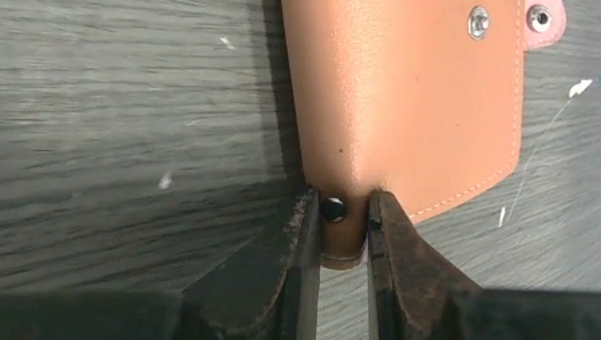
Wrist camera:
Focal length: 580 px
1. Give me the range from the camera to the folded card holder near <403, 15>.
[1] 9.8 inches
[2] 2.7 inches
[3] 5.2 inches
3
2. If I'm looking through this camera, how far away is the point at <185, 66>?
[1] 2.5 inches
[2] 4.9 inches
2
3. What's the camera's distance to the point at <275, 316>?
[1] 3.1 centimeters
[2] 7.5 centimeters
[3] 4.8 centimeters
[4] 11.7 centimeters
2
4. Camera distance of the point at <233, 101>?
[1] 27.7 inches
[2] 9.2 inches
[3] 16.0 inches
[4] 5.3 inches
4
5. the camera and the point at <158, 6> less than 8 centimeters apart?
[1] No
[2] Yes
1
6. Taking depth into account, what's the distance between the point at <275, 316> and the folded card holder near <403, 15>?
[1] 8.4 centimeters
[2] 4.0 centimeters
1
